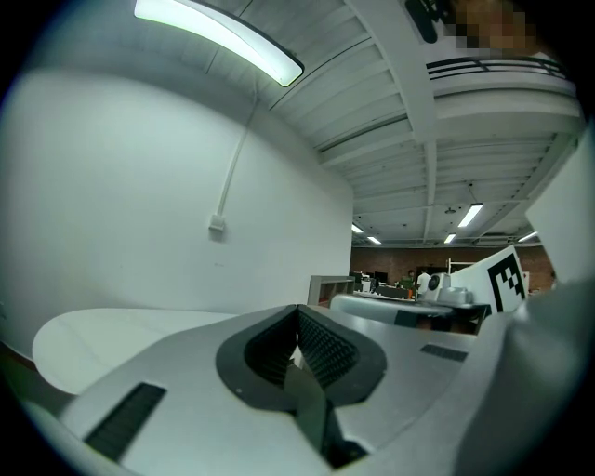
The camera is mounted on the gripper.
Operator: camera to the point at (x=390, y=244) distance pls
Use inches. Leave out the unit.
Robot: 165.9
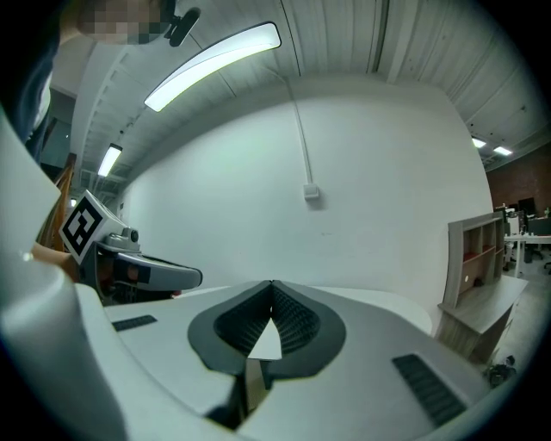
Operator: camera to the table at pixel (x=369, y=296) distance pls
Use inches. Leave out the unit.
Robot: 19.3
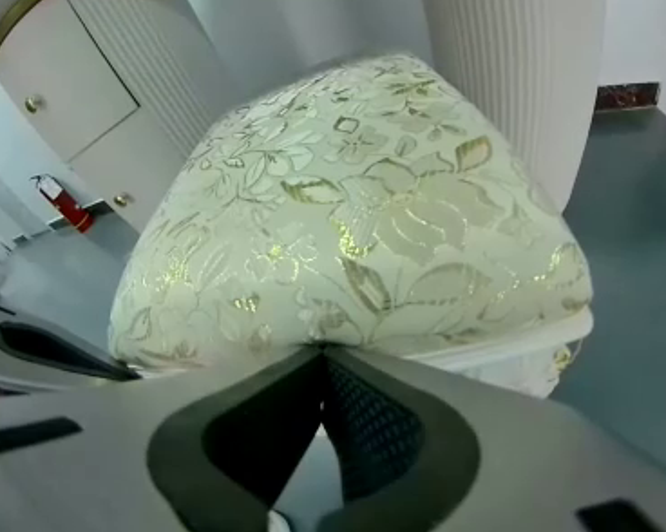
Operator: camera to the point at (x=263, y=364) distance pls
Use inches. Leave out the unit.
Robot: 3.8
